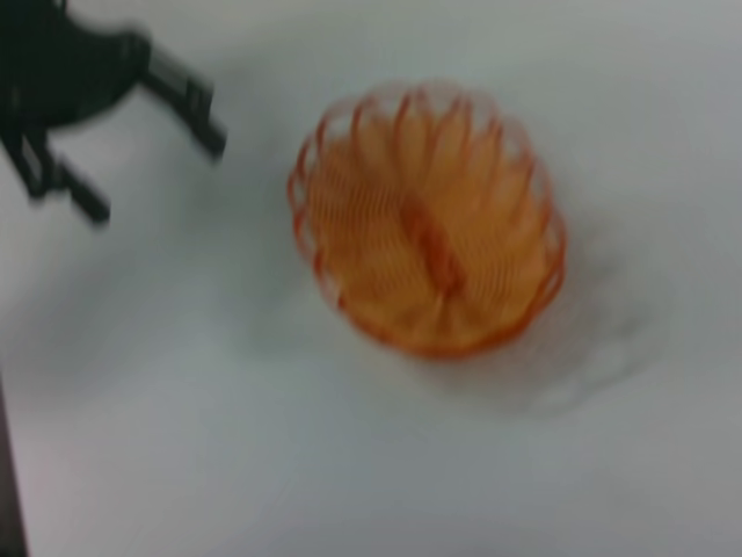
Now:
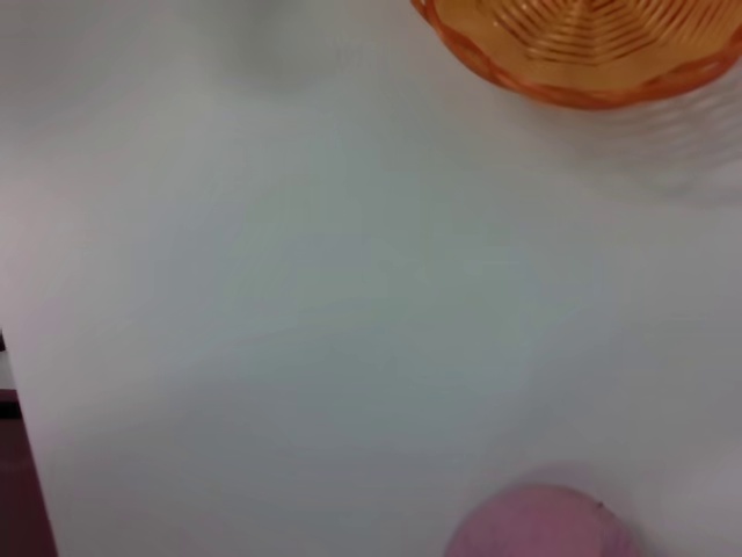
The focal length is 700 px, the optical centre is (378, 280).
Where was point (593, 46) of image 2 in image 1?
[451, 323]
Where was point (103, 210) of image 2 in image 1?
[120, 455]
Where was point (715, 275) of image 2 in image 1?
[549, 467]
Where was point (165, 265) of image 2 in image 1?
[164, 492]
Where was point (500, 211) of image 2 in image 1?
[404, 433]
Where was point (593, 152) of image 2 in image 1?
[462, 389]
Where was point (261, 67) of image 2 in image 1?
[240, 347]
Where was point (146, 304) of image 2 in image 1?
[148, 523]
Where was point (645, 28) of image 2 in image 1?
[480, 310]
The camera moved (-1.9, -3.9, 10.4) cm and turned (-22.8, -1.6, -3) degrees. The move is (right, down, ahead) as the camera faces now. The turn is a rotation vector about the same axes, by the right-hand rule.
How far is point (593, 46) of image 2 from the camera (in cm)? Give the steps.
Match in image 1: (451, 323)
Lens distortion: small
Without the rotation = (451, 323) rotated by (22.8, 1.6, 3) degrees = (481, 40)
Shift in x = 481 - 593 = -112 px
Pixels from centre = 481 - 378 = 103 px
Depth = (focal length * move right - pixels from centre * move ahead) / shift = (700 * (-1.9) - 103 * 10.4) / (-112) = (-1330 - 1071.2) / (-112) = -2401.2 / (-112) = 21.4 cm
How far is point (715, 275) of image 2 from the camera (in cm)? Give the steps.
Match in image 1: (549, 467)
Lens distortion: small
Without the rotation = (549, 467) rotated by (22.8, 1.6, 3) degrees = (563, 193)
Shift in x = 563 - 715 = -152 px
Pixels from centre = 563 - 378 = 185 px
Depth = (focal length * move right - pixels from centre * move ahead) / shift = (700 * (-1.9) - 185 * 10.4) / (-152) = (-1330 - 1924) / (-152) = -3254 / (-152) = 21.4 cm
